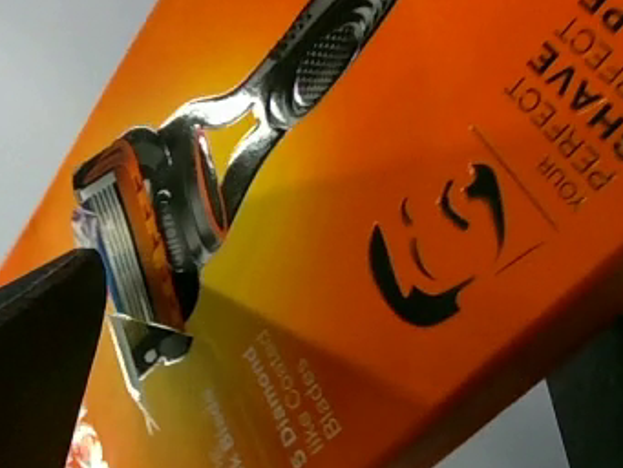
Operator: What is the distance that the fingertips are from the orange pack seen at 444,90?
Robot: 2.3 inches
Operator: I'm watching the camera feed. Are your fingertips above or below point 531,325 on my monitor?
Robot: above
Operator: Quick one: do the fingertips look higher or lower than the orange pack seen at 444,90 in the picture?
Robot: lower
